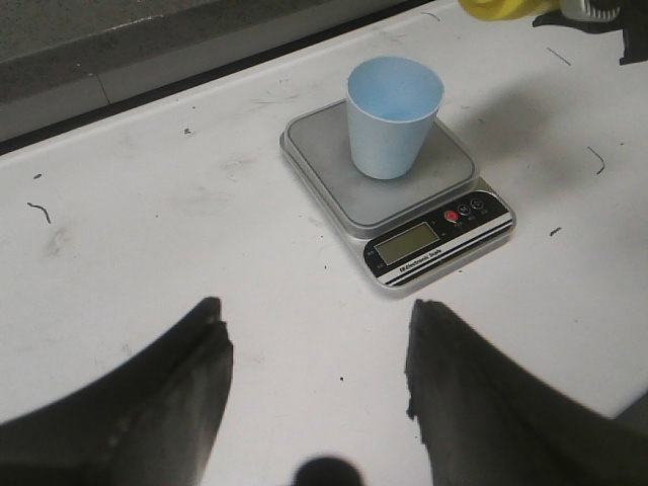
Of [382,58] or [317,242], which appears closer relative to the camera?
[382,58]

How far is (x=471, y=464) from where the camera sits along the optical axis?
86mm

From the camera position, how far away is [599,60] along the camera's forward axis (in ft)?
1.973

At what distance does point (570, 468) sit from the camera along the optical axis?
6.1 centimetres

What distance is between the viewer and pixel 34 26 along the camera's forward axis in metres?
0.455

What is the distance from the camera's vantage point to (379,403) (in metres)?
0.365

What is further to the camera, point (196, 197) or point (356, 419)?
point (196, 197)

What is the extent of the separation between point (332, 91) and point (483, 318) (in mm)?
299

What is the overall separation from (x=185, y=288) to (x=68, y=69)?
0.774ft

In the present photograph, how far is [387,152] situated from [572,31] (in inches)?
15.64

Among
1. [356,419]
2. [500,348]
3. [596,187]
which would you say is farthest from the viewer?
[596,187]

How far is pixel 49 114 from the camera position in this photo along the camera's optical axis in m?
0.498

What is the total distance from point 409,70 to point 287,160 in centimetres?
15.5

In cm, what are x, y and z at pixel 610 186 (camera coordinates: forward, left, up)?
(48.8, -27.8, 3.3)

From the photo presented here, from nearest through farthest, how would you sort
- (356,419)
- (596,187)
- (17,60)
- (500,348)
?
(356,419)
(500,348)
(17,60)
(596,187)

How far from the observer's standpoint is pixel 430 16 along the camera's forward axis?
0.649 meters

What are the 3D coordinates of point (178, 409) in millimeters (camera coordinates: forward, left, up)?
(86, 25, -32)

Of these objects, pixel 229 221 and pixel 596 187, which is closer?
pixel 229 221

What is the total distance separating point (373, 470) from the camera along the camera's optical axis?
340 mm

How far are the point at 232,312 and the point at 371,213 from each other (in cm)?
14.1

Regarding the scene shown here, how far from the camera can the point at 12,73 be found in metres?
0.439

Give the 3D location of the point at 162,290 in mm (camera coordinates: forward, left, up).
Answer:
(414, 135, -58)

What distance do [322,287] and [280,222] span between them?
0.077 m
